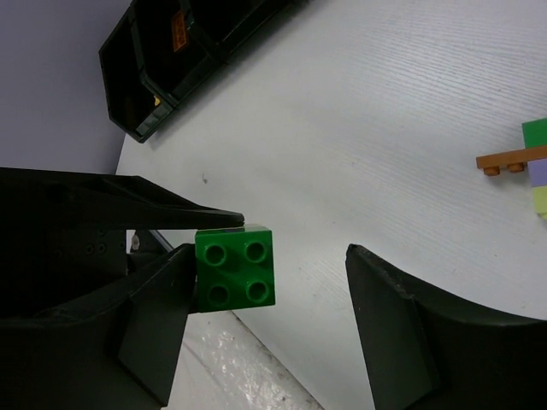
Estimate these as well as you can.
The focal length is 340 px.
### Were both items moved onto the same ray from the camera without changing their distances, which would be the occluded one, the lime-and-green brick at [540, 191] or the green square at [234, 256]?
the lime-and-green brick

### Which of the green square or the lime-and-green brick at [540, 191] survives longer if the picture is cropped downward from its top?
the green square

### Was the camera aimed too far left to have the lime-and-green brick at [540, 191] centred?
yes

### If this image were mirrored left-to-right, would the lime-and-green brick at [540, 191] then be to the left or right of the green square?
left

